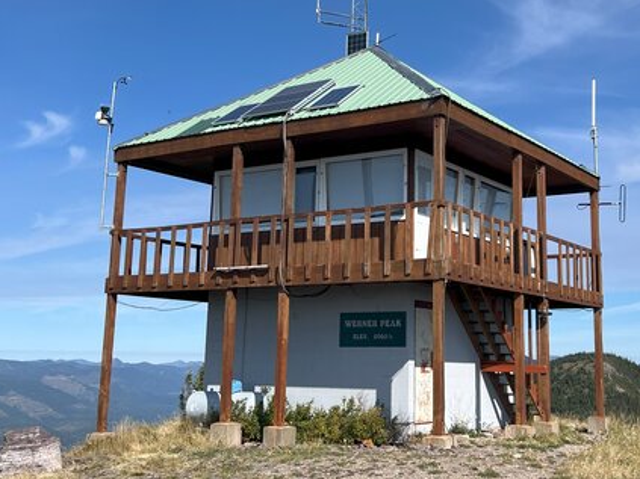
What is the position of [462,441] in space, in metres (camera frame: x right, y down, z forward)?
(2.73, 3.87, 17.61)

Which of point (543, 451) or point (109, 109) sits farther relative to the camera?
point (109, 109)

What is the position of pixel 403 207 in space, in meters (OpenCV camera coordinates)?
(1.72, -0.65, 18.76)

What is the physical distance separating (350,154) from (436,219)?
14.5 feet

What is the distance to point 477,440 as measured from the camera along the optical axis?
18.2m

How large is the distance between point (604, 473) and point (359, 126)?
7871 millimetres

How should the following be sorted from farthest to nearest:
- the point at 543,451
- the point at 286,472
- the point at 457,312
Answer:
1. the point at 457,312
2. the point at 543,451
3. the point at 286,472

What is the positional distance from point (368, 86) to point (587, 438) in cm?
919

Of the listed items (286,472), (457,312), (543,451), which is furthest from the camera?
(457,312)

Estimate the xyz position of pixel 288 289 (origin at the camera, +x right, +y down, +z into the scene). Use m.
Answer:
(-0.68, 1.08, 20.22)

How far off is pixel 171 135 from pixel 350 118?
533 centimetres

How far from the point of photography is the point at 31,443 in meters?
16.7

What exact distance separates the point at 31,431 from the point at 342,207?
25.9 feet

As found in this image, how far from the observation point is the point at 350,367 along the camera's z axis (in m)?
20.0

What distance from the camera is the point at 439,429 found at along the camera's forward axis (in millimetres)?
16687

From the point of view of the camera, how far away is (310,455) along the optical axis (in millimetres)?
16405

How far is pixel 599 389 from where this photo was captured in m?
24.0

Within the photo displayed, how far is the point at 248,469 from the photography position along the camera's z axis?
50.0ft

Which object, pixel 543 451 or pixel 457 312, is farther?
pixel 457 312

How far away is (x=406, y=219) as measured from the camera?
1770 cm

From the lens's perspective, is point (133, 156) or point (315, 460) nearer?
point (315, 460)

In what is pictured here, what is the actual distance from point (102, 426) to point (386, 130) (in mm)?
9603

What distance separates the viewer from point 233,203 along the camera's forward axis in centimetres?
1932
